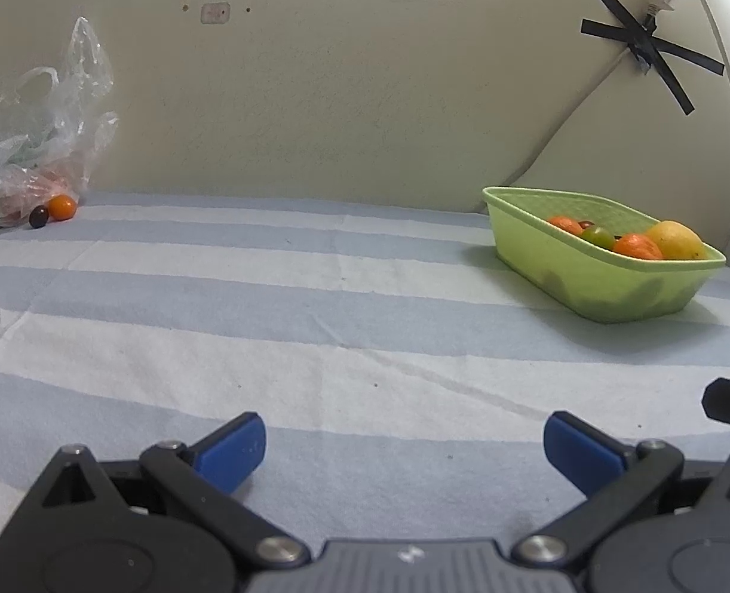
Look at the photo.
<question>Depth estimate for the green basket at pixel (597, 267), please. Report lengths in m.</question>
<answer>0.249 m</answer>
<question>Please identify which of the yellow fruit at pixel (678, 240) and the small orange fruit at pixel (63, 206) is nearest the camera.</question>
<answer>the yellow fruit</answer>
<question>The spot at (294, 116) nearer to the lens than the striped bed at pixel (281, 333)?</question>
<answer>nope</answer>
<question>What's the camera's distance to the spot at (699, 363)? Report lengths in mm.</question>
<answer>235 mm</answer>
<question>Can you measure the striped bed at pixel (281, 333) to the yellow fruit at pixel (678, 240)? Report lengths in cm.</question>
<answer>29.6 cm</answer>
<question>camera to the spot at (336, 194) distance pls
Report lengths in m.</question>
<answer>0.518 m</answer>
